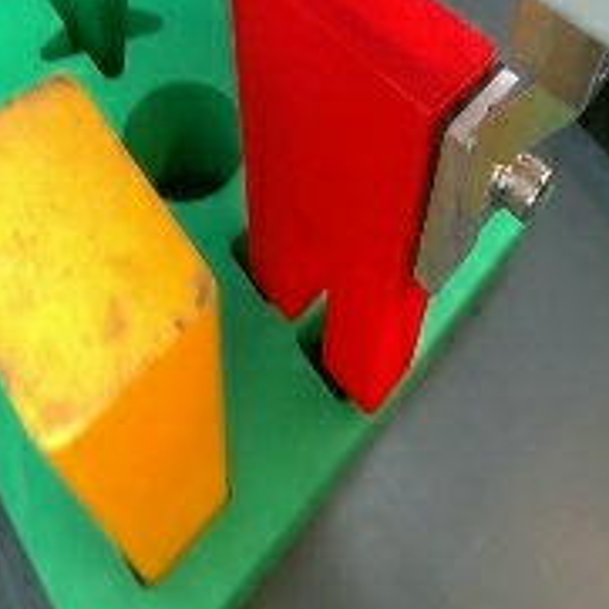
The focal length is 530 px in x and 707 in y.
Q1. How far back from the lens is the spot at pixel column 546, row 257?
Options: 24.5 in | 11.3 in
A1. 11.3 in

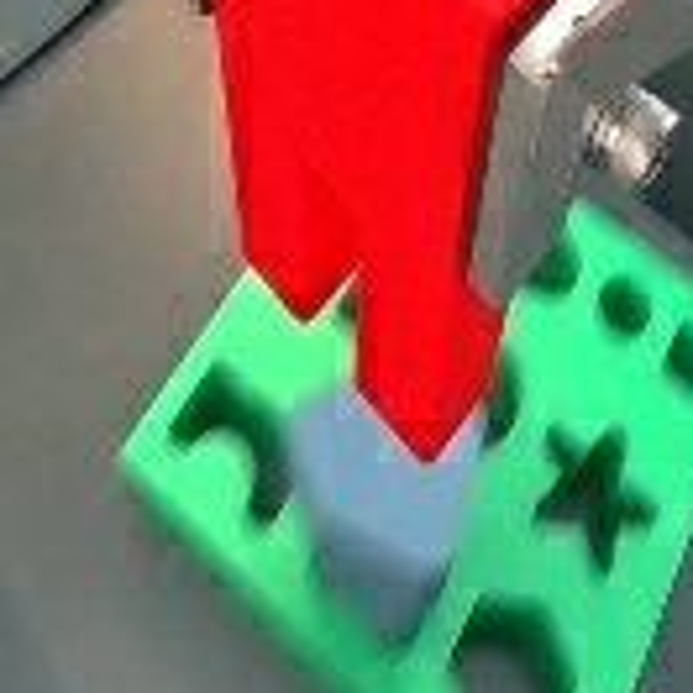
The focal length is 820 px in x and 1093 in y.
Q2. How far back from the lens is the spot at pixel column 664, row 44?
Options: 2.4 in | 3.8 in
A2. 3.8 in

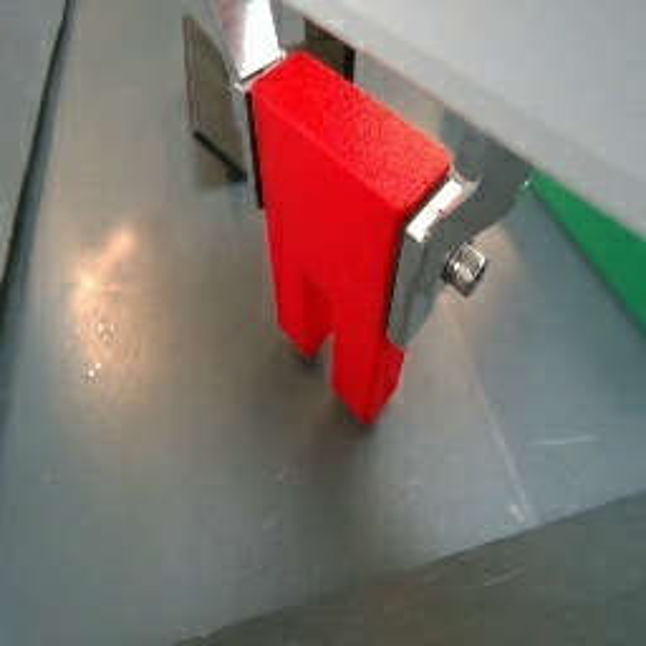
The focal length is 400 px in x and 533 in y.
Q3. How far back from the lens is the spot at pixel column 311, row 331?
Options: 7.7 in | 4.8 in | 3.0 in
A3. 7.7 in

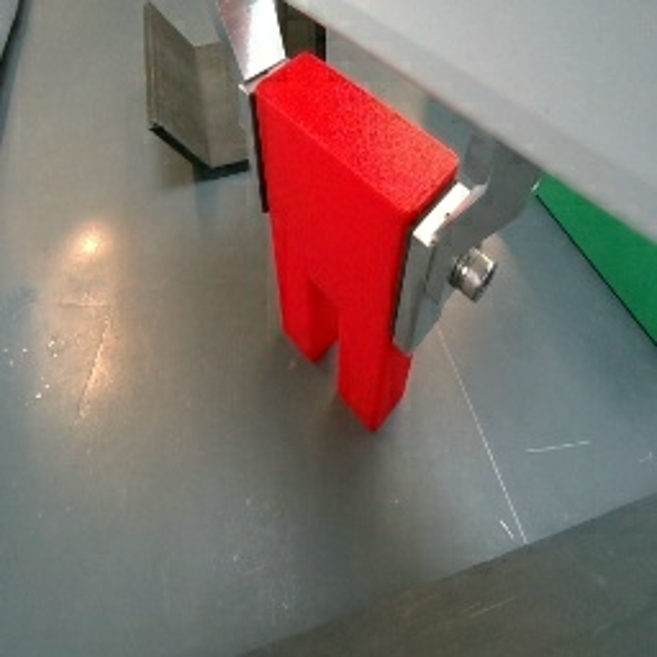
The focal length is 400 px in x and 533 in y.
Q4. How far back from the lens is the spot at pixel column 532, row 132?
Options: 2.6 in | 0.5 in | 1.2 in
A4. 2.6 in

